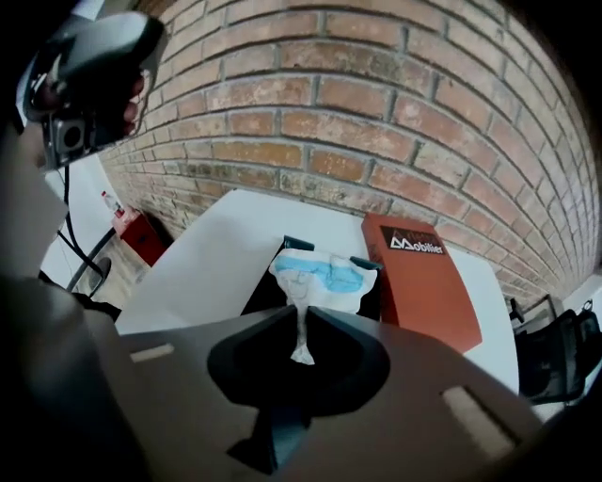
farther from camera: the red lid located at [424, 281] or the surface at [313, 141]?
The surface at [313, 141]

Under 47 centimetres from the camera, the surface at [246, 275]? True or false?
True

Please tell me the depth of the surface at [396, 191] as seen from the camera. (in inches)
9.5 inches

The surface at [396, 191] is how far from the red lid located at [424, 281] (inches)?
6.8 inches

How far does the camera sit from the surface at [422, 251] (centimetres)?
20.0 centimetres

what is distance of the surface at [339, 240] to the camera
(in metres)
0.255 metres

